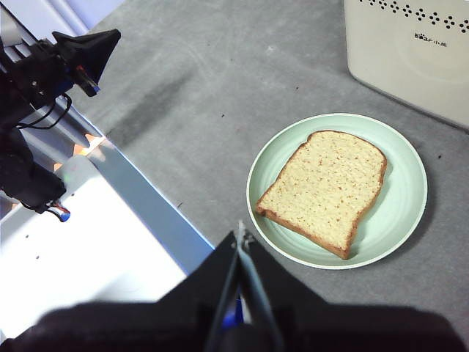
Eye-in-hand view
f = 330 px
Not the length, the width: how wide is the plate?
The plate has a width of 196 mm.

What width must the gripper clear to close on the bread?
The bread measures 108 mm across.

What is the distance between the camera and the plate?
The distance between the lens and the plate is 360 mm.

